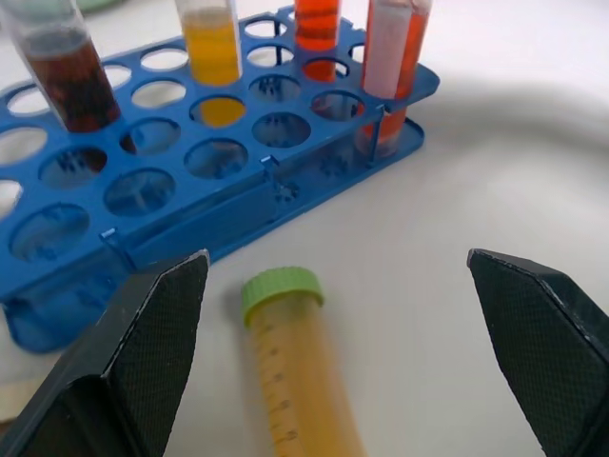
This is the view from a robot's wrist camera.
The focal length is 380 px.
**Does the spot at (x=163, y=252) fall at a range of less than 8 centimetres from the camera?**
no

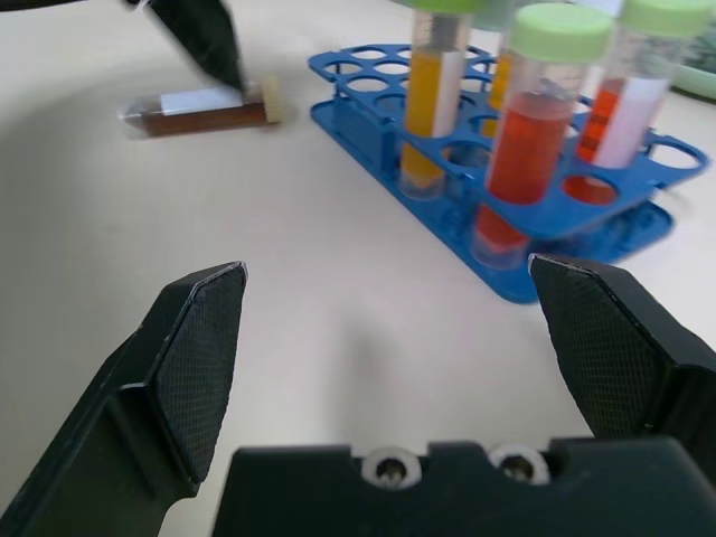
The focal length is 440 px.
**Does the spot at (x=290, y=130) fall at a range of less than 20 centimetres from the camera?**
no

